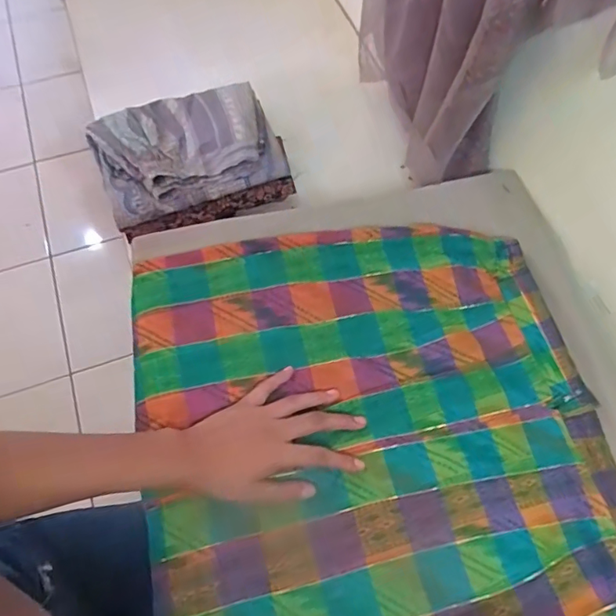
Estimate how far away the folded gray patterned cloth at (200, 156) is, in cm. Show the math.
Opposite edges: (101, 175), (268, 121)
Real span ≈ 24.3 cm
Span in the image = √((268 - 101)² + (175 - 121)²) = 176 px
Focal length ≈ 510 px
Distance from the camera = focal length × real span / span in the image = 510 × 24.3 / 176 = 70.4 cm
